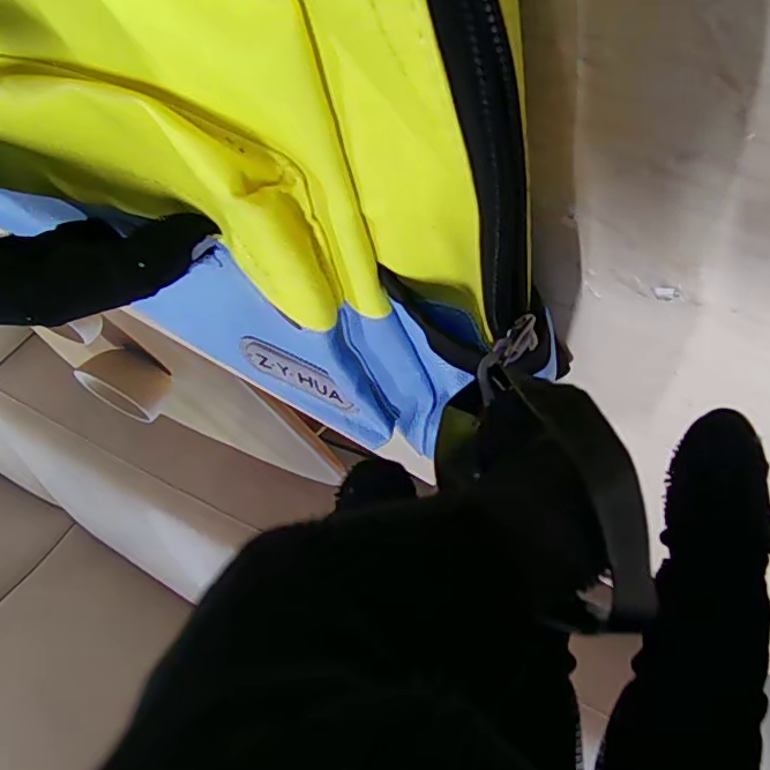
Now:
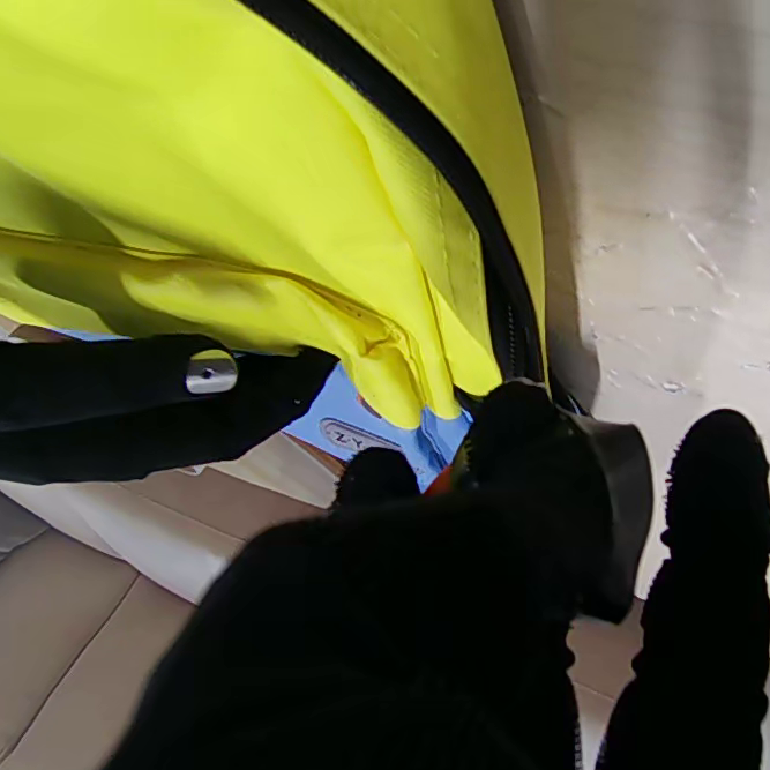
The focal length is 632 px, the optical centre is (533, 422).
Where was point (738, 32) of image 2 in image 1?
out of view
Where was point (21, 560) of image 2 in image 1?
out of view
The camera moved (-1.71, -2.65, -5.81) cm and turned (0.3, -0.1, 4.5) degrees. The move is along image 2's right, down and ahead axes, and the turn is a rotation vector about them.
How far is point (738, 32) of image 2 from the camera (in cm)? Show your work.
Match in image 1: out of view, so can't triangulate
Depth by eye ≈ 12.9 cm
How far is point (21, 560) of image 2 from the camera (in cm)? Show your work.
Match in image 1: out of view, so can't triangulate
Depth by eye ≈ 68.9 cm
